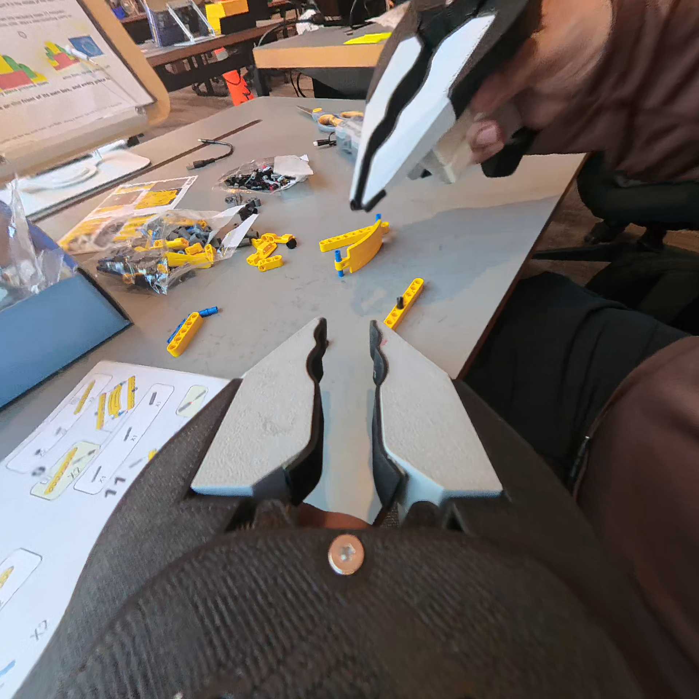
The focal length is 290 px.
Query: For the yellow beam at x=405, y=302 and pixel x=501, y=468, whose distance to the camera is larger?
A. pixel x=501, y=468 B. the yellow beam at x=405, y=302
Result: B. the yellow beam at x=405, y=302
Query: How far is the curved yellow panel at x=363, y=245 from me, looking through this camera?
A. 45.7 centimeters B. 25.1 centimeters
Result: B. 25.1 centimeters
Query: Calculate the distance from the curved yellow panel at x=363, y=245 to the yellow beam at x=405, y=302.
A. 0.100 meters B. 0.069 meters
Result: B. 0.069 meters
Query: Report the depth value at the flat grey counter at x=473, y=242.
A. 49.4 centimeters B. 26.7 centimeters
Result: B. 26.7 centimeters
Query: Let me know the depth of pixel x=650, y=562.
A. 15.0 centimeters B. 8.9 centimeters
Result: A. 15.0 centimeters
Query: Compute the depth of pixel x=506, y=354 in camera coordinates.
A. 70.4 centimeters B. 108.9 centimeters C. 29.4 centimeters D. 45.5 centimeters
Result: C. 29.4 centimeters
